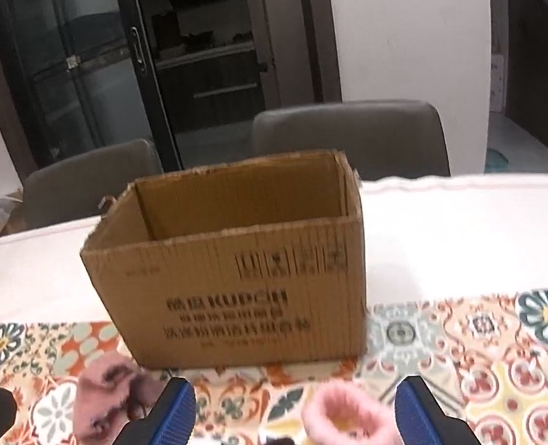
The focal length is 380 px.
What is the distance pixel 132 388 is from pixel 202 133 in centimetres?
336.3

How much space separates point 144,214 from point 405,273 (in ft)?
1.026

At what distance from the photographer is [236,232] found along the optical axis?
0.268 metres

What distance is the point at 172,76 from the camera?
127.44 inches

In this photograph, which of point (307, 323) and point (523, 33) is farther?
point (523, 33)

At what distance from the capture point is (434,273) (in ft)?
1.377

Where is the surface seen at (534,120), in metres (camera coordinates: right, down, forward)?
(2.135, -0.953, 2.569)

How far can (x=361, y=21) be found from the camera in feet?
3.925

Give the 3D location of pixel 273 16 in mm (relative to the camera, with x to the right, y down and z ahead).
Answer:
(-12, -860, 1414)

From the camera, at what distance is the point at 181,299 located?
30.2 cm

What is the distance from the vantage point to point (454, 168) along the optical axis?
1.451 meters

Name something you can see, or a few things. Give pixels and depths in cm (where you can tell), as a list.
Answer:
- open cardboard box (234, 284): 29.0 cm
- fluffy pink ring (351, 432)

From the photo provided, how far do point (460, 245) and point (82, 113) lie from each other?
1681 mm

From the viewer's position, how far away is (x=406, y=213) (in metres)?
0.537

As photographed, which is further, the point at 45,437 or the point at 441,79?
the point at 441,79

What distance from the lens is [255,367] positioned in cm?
34.9

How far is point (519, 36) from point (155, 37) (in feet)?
10.782
